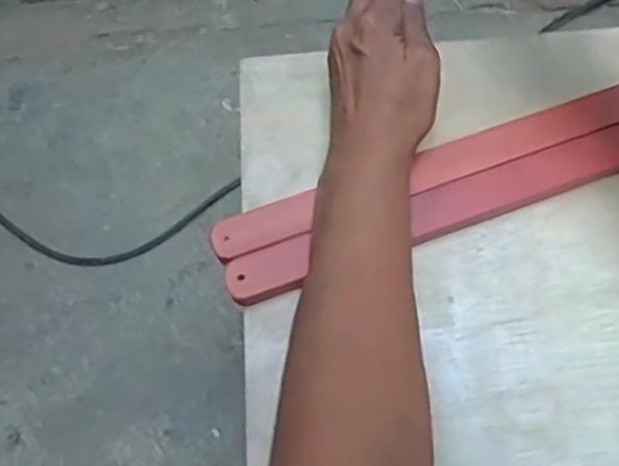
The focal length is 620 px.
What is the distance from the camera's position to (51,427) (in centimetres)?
66.9

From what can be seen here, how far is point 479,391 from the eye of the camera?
0.342 meters

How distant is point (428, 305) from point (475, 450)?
0.267ft

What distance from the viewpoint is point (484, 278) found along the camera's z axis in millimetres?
365

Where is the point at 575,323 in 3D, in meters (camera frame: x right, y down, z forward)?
(0.150, 0.051, 0.351)

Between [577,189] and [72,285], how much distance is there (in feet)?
1.869

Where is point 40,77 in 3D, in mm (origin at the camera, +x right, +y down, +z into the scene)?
(-360, -208, 842)

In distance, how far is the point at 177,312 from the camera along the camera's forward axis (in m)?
0.704

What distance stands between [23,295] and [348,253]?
0.568m

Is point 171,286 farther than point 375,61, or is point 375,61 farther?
point 171,286

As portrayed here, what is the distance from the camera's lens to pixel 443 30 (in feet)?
2.720

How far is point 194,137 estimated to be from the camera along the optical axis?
2.593ft

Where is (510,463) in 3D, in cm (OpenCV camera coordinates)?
(10.5, 12.0, 32.8)

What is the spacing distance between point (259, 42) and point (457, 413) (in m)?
0.635

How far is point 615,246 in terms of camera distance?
0.363m

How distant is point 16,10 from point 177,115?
0.298m

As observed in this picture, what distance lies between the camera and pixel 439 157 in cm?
37.7

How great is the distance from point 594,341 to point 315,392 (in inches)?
7.08

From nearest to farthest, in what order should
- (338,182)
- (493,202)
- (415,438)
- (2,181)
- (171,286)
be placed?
(415,438), (338,182), (493,202), (171,286), (2,181)

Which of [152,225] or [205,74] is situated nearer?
[152,225]

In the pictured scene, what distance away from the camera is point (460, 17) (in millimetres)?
833

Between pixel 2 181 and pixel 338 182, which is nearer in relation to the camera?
pixel 338 182

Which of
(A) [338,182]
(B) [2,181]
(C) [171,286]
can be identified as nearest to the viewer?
(A) [338,182]
